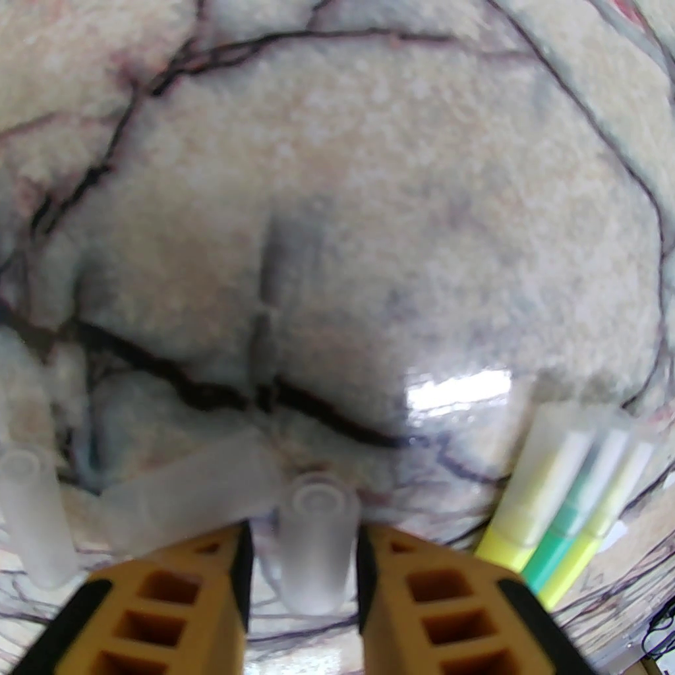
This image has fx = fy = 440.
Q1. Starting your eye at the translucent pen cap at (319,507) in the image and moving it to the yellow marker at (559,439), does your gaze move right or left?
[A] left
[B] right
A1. [B]

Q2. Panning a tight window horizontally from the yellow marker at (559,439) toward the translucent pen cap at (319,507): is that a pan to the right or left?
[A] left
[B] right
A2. [A]

